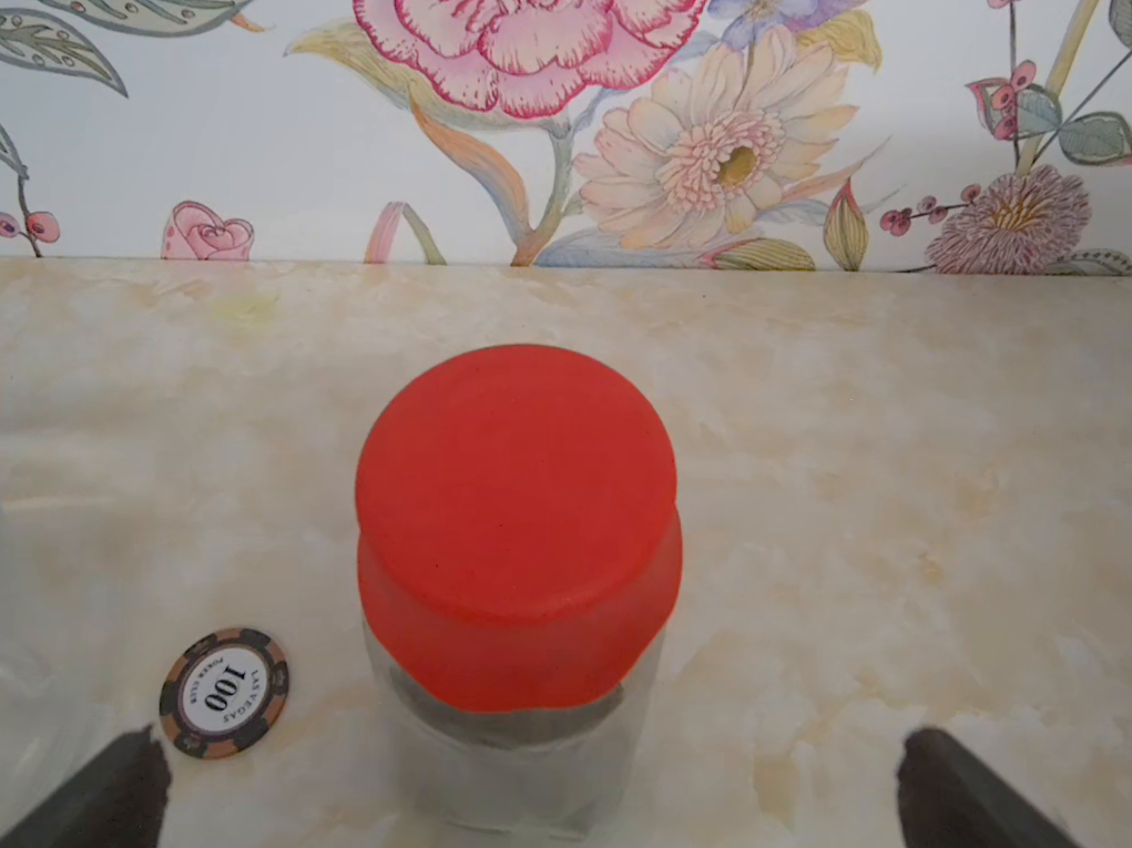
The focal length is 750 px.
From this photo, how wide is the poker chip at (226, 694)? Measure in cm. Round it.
roughly 4cm
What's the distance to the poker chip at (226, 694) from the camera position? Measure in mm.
That's 243mm.
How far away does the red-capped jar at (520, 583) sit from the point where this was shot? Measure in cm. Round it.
I'd say 13cm.
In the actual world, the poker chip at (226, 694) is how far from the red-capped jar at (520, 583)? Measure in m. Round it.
About 0.16m.
